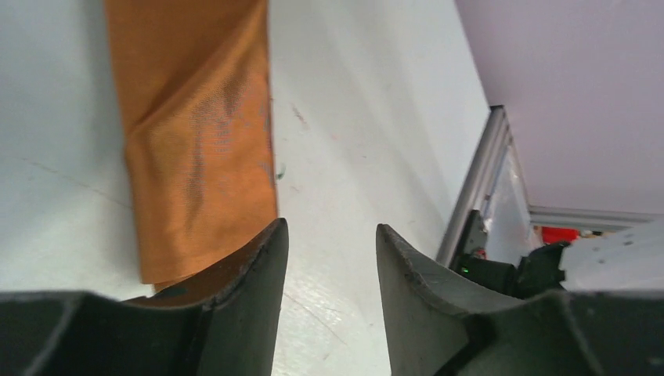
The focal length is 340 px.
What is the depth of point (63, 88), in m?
0.149
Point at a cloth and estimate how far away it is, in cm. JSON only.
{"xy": [187, 45], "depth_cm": 18.1}
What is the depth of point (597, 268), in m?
0.325
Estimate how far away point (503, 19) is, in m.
0.476
